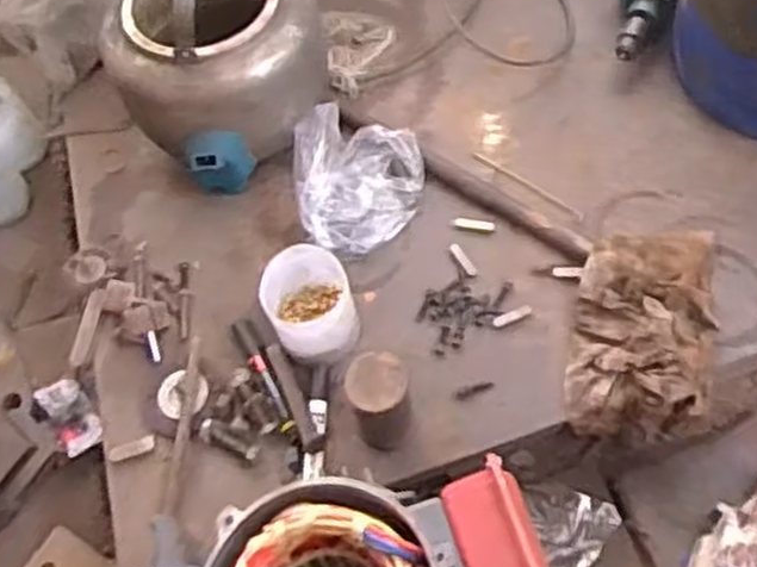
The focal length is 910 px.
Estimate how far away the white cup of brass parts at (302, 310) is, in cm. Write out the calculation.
Opposite edges: (308, 243), (308, 363)
Actual span ≈ 10.8 cm
Apparent span = 363 - 243 = 120 px
Depth = focal length * actual span / apparent span = 910 * 10.8 / 120 = 81.9 cm
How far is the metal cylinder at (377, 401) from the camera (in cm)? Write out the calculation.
Opposite edges: (373, 350), (381, 451)
Actual span ≈ 8.5 cm
Apparent span = sqrt((381 - 373)^2 + (451 - 350)^2) = 101 px
Depth = focal length * actual span / apparent span = 910 * 8.5 / 101 = 76.6 cm
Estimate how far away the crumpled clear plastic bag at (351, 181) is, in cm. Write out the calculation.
Opposite edges: (336, 106), (337, 255)
Actual span ≈ 15.0 cm
Apparent span = sqrt((337 - 336)^2 + (255 - 106)^2) = 149 px
Depth = focal length * actual span / apparent span = 910 * 15.0 / 149 = 91.6 cm
